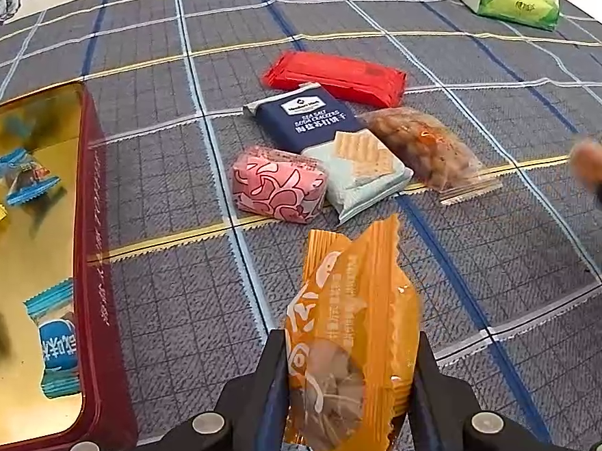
**Judging sizes from this photo as if everything were the same distance away, would you overestimate or underestimate the size of the pink packet @ [278, 185] relative to the red packet @ [334, 76]?**
overestimate

**Which image half, left or right, should the arm drop a lid in so it is on the other side from the part of the nut bag @ [423, 147]?**
left

**If the gripper is at the image centre, which way, left or right, must it move in the image to reach the red-and-gold tin @ [95, 250]?**
left

**First claim: the red packet @ [334, 76] is not nearer the camera than the pink packet @ [278, 185]. Second claim: the pink packet @ [278, 185] is not nearer the camera than the red packet @ [334, 76]. Which is mistaken, the second claim or the first claim?**
the second claim

**Flicking between left and right images of a stereo camera here, which would appear to jump more: the orange snack packet @ [351, 339] or the blue cracker pack?**
the orange snack packet

